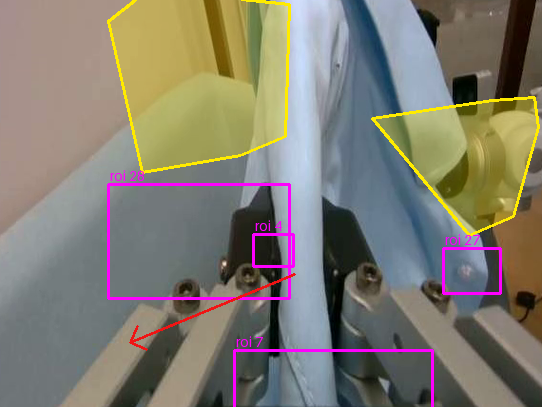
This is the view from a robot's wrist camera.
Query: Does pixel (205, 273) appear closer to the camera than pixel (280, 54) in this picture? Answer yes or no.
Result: No
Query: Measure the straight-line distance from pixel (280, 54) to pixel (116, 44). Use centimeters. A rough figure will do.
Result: Roughly 69 centimetres
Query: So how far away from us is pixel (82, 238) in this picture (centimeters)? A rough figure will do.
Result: Roughly 47 centimetres
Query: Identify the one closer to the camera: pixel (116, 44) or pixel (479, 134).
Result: Pixel (479, 134)
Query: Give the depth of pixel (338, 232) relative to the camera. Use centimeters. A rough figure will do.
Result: Roughly 11 centimetres
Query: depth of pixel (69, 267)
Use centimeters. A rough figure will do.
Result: Roughly 44 centimetres
